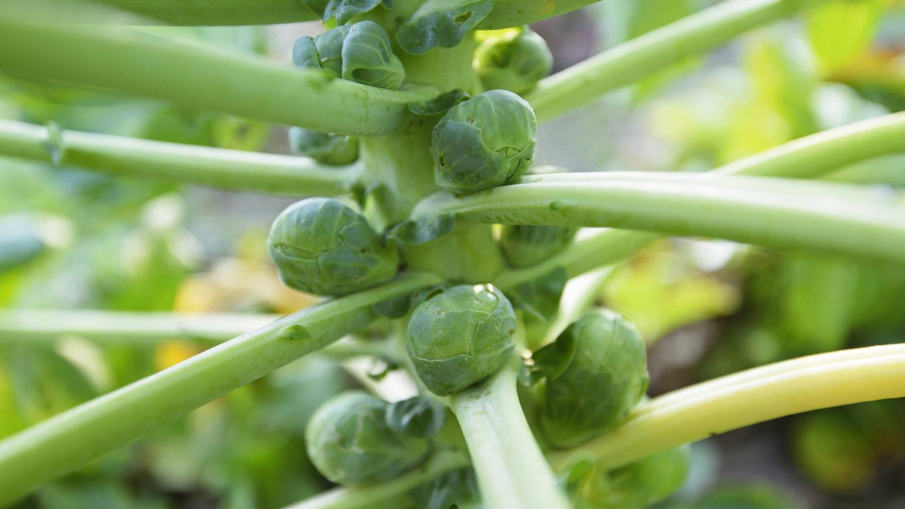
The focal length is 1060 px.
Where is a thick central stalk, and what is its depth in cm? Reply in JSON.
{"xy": [415, 174], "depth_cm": 27.1}
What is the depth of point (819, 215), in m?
0.19
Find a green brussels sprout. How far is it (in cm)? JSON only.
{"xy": [591, 377], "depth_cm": 27.7}
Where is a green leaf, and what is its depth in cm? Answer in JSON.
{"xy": [422, 229], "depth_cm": 26.1}
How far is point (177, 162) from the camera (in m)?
0.29
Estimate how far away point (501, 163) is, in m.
0.24
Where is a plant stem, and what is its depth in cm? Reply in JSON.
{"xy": [582, 255], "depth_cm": 29.3}
